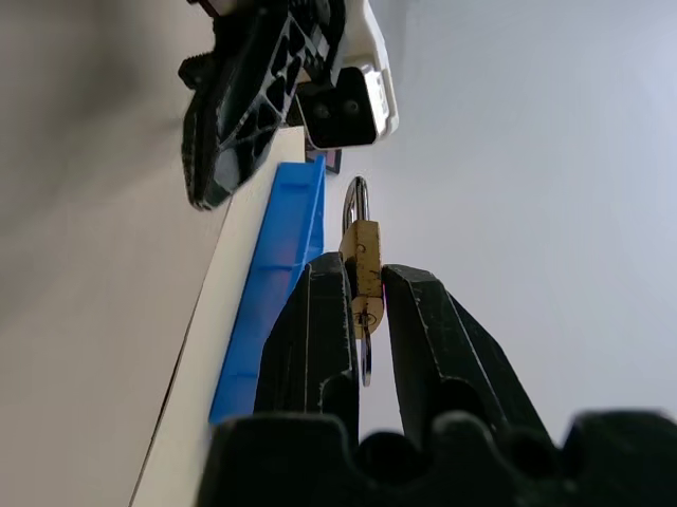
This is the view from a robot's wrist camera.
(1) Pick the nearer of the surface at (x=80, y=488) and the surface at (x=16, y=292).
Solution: The surface at (x=16, y=292).
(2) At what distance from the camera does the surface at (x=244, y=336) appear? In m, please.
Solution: 0.454 metres.
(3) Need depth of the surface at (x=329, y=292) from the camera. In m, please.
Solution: 0.080 metres.
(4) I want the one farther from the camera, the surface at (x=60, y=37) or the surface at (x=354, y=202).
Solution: The surface at (x=60, y=37).
